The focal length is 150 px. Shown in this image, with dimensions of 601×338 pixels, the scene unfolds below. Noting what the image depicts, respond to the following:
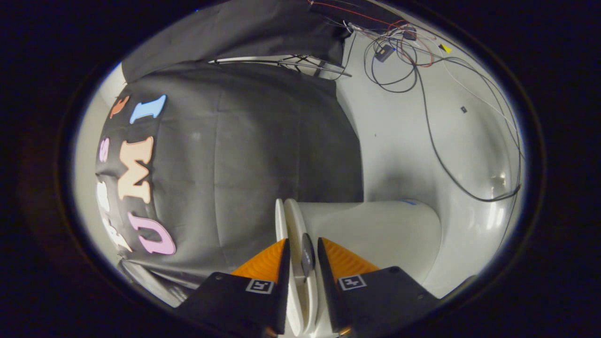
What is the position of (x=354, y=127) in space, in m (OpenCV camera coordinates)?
(0.219, -0.227, 0.613)

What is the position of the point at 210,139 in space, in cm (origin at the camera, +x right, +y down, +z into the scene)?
(-35.9, -14.5, 47.9)

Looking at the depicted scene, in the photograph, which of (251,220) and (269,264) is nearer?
(269,264)

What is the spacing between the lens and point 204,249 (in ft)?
1.59

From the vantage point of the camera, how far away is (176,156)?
0.46m

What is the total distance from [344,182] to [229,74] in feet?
2.48

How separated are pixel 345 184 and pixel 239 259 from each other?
0.60 metres

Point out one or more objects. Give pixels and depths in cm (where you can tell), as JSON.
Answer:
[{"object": "white toilet", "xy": [376, 230]}, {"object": "dark bumper", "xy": [307, 256]}, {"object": "toilet lid", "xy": [295, 225]}, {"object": "floor", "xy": [399, 140], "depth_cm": 36.4}]

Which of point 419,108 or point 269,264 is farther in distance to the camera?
point 419,108

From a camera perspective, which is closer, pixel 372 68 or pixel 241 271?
pixel 241 271

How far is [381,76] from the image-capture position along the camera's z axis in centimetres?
38.1

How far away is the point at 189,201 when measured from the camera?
475 millimetres

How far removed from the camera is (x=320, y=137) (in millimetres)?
559

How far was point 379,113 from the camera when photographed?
17.32 inches

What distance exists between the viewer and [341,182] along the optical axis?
558 millimetres

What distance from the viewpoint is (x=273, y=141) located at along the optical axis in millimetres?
523

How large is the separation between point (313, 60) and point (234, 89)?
835mm

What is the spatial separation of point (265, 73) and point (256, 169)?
0.51 m
